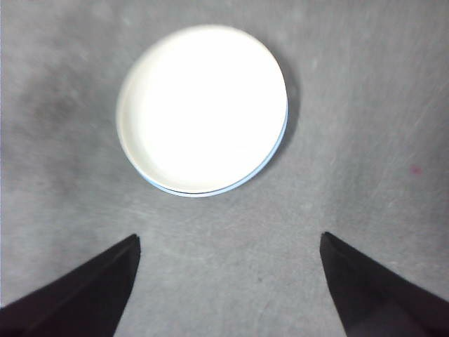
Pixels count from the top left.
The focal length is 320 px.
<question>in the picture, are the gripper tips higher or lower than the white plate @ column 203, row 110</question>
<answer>In the picture, the gripper tips appear lower than the white plate @ column 203, row 110.</answer>
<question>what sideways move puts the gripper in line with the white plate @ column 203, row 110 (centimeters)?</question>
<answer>3.3 cm left, roughly.</answer>
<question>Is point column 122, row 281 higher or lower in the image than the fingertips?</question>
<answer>In the image, point column 122, row 281 appears lower than the fingertips.</answer>
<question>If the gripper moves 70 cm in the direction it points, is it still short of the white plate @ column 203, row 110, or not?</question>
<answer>Nope.</answer>
